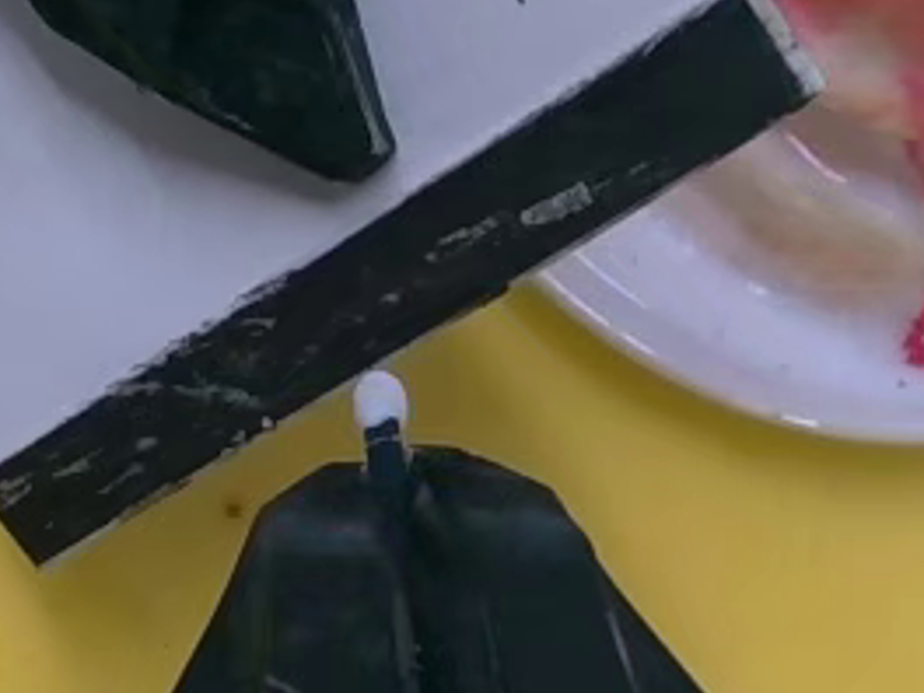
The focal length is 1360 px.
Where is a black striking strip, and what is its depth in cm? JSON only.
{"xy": [708, 85], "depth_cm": 10.7}
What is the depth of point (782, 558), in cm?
18.1
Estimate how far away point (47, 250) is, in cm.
12.9
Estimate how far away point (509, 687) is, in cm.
6.8
